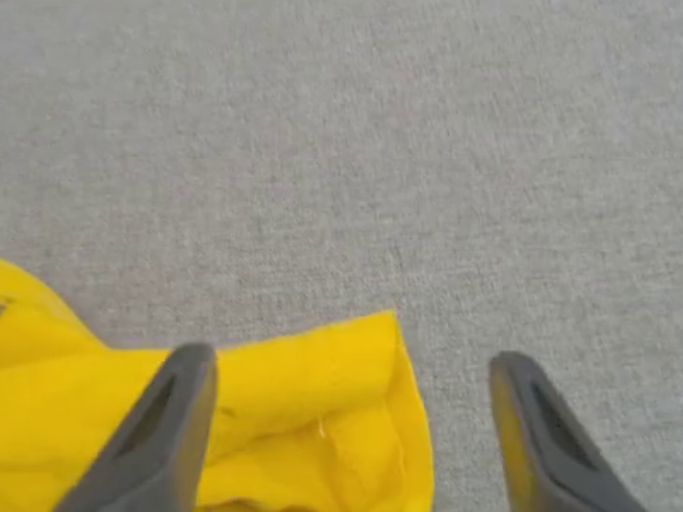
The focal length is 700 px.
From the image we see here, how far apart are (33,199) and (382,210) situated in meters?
0.108

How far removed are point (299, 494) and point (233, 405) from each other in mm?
23

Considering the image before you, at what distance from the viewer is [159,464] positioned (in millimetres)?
83

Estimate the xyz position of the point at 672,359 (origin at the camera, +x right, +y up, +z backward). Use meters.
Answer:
(0.079, -0.025, -0.165)

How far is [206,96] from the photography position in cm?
23.6

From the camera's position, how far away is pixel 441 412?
0.162m

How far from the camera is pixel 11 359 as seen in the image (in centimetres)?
16.1

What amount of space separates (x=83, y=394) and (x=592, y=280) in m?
0.125

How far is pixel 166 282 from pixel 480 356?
87mm

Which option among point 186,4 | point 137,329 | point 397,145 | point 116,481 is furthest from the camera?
point 186,4

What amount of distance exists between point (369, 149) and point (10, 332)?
112 millimetres

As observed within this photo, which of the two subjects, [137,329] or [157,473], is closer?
[157,473]

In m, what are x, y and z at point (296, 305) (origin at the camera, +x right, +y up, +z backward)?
(-0.011, -0.013, -0.183)

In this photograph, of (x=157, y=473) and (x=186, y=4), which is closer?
(x=157, y=473)

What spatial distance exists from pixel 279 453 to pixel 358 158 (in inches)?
3.91

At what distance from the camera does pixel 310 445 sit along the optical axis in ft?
0.481

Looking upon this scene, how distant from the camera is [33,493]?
0.136 m

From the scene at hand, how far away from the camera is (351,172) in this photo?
0.208m

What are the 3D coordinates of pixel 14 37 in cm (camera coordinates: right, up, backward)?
(-12.6, 8.5, -27.2)

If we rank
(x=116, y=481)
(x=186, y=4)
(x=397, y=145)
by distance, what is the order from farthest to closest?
(x=186, y=4), (x=397, y=145), (x=116, y=481)

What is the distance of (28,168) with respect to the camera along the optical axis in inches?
8.77

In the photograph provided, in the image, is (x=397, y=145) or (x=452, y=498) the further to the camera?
(x=397, y=145)

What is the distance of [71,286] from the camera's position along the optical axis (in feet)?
0.634
